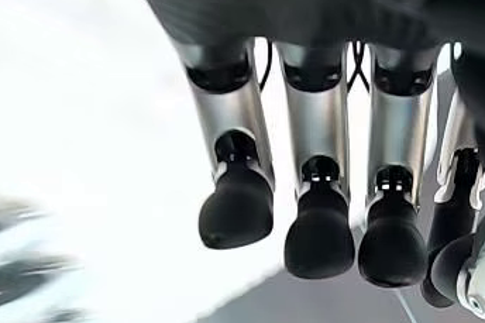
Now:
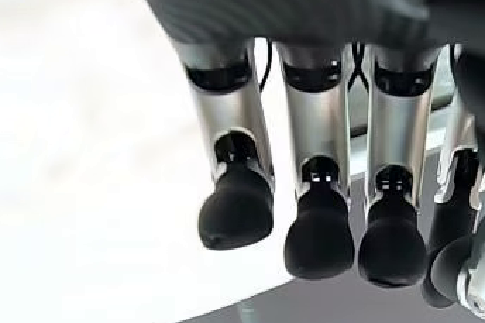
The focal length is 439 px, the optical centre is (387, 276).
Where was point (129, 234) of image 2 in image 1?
hidden
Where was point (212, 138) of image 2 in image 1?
on the gripper
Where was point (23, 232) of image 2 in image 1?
hidden
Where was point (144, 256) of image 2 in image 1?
hidden
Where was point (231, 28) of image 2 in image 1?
on the gripper
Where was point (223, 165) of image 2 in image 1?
on the gripper
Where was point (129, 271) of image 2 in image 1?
hidden
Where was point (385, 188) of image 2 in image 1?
moved
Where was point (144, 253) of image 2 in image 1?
hidden
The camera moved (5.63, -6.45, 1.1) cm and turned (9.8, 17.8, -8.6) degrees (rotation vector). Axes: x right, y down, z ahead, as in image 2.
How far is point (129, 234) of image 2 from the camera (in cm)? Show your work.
In image 1: hidden, so can't triangulate
Depth by eye ≈ 45.9 cm
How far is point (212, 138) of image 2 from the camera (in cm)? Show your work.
In image 1: it moves with the camera, so can't triangulate
Depth by eye ≈ 11.7 cm
